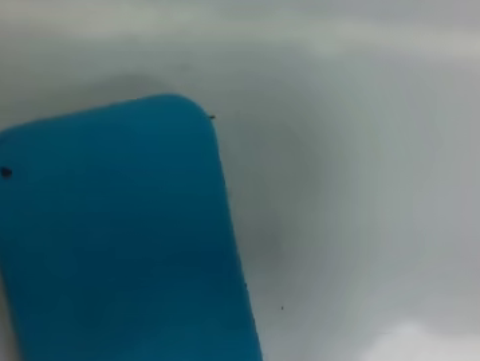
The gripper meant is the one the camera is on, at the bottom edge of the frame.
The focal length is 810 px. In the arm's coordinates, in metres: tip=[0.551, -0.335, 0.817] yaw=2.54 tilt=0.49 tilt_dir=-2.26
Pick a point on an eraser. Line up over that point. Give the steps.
Eraser: at (128, 286)
Spot straight below the gripper: (202, 312)
Offset right in the picture ~ -0.016 m
Offset up in the picture ~ 0.006 m
Picture right, in the arm's axes = (cos(yaw), sin(yaw)) = (cos(2.54), sin(2.54)) = (-0.824, 0.566)
Picture up, in the arm's axes = (-sin(yaw), cos(yaw)) = (-0.566, -0.824)
Move = offset right * picture right + offset up * picture up = -0.016 * (-0.824, 0.566) + 0.006 * (-0.566, -0.824) = (0.010, -0.014) m
Goal = tip + move = (0.551, -0.335) + (0.010, -0.014) = (0.561, -0.349) m
Length of the move = sqrt(0.010**2 + (-0.014)**2) = 0.017 m
Already lined up (within 0.02 m)? 0.017 < 0.02, so yes
